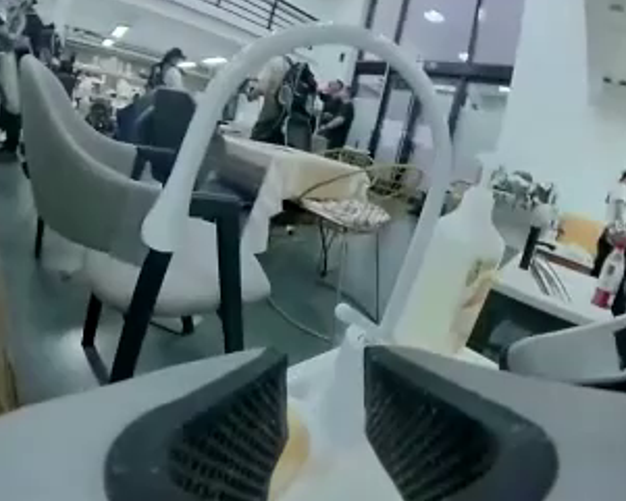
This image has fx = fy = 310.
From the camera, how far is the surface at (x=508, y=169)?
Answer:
Approximately 3892 mm
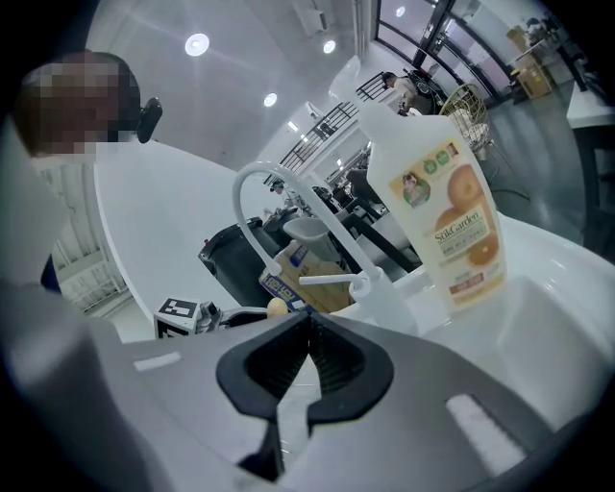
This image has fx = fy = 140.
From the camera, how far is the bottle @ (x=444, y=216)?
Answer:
Approximately 104 mm
